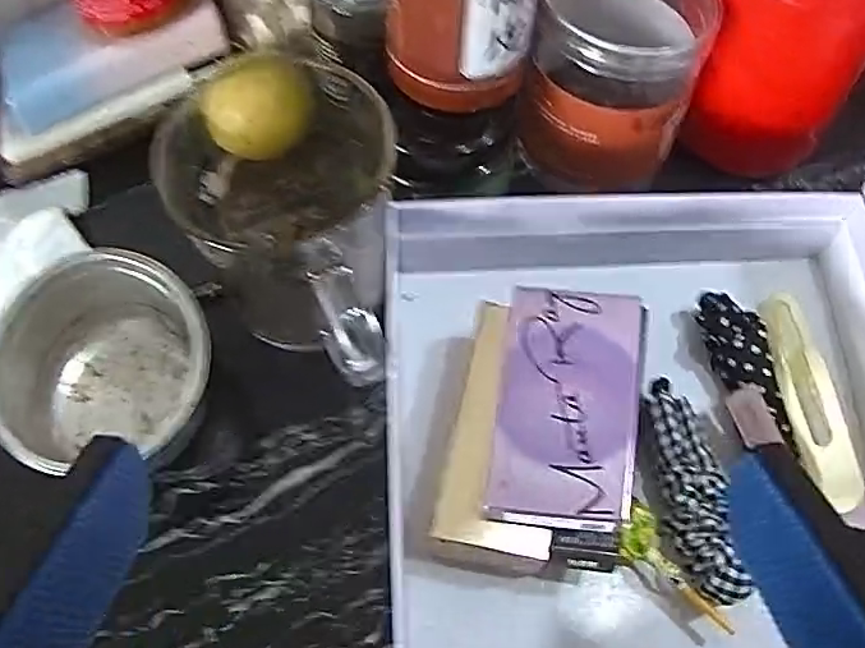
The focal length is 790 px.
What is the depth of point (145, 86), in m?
0.383
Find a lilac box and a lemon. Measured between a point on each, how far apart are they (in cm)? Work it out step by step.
Lilac box: pixel (565, 431), depth ≈ 26.7 cm
Lemon: pixel (260, 102), depth ≈ 35.9 cm
Gap in the image plane ≈ 18.2 cm
Depth gap = 35.9 - 26.7 = 9.2 cm
Distance = √(gap in the image plane² + depth gap²) = √(18.2² + 9.2²) = 20.4 cm
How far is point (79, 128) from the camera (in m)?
0.375
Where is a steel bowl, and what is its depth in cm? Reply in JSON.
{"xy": [47, 327], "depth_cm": 31.5}
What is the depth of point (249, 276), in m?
0.272
